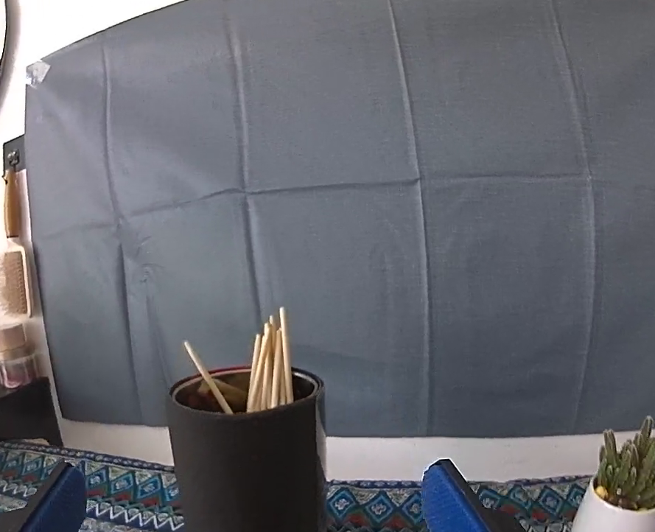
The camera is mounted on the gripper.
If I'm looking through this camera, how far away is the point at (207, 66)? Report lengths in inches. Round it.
21
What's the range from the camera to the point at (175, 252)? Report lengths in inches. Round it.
22
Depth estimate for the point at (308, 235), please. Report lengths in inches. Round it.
21
